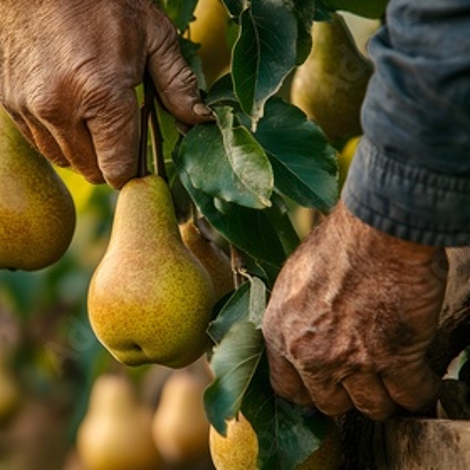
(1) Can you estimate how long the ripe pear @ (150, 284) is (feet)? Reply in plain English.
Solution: Best guess, 0.4 ft.
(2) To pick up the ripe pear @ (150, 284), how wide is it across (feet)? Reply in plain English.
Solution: 0.2 ft or so.
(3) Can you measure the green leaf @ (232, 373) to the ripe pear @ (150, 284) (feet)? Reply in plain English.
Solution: About 0.2 ft.
